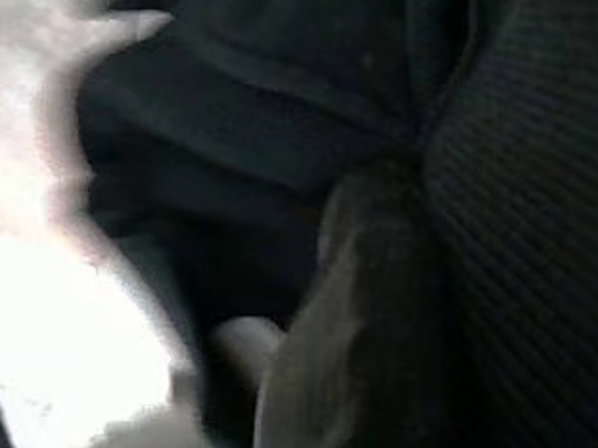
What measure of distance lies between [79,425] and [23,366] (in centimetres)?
6.5

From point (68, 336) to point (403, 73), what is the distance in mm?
585

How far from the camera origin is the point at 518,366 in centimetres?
5.9

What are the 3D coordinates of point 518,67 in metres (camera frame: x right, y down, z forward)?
(0.019, -0.013, 0.065)

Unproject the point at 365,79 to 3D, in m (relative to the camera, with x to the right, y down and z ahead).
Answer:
(0.009, -0.020, 0.106)

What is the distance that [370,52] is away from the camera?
0.106m

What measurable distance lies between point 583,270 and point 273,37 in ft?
0.222

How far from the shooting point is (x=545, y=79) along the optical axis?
0.062 m

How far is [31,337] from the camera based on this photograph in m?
0.642

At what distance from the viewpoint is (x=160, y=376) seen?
0.643m

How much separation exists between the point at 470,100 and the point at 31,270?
24.21 inches

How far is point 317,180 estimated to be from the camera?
0.357ft

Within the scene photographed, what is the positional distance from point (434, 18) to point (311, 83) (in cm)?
2.2

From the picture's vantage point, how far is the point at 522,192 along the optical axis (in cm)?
6.3

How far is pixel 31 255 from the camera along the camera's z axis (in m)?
0.638

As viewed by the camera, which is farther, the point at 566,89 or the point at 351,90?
the point at 351,90

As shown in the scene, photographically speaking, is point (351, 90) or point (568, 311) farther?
point (351, 90)

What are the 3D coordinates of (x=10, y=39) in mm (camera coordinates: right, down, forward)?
(-234, -150, 631)

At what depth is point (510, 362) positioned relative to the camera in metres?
0.059
